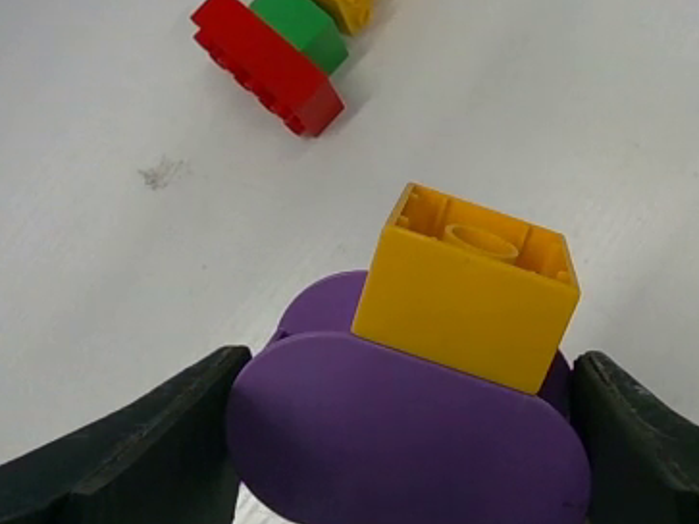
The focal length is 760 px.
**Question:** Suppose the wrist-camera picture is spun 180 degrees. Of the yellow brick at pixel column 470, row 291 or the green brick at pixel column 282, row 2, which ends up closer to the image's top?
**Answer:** the yellow brick

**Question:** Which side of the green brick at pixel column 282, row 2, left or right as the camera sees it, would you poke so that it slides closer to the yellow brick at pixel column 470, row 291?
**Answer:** left

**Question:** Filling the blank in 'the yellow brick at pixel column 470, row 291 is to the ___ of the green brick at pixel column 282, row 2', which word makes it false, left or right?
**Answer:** left

